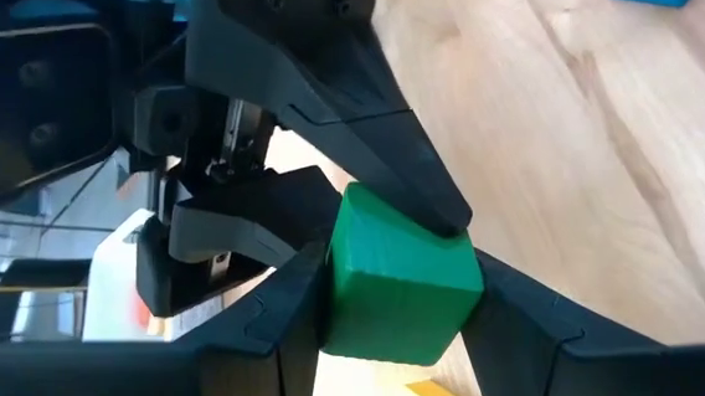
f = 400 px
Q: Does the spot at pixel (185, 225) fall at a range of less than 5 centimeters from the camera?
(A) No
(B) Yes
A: A
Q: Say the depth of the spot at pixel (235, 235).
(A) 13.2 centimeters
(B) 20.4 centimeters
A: A
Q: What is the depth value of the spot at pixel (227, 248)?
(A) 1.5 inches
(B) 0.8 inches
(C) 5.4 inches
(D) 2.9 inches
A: C
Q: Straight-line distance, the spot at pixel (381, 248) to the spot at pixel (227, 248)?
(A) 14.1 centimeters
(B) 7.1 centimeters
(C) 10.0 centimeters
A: B
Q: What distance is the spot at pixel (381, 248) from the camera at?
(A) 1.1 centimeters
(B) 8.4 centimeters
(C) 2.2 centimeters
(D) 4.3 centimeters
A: B
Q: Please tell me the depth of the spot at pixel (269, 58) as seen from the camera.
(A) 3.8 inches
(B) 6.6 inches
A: A
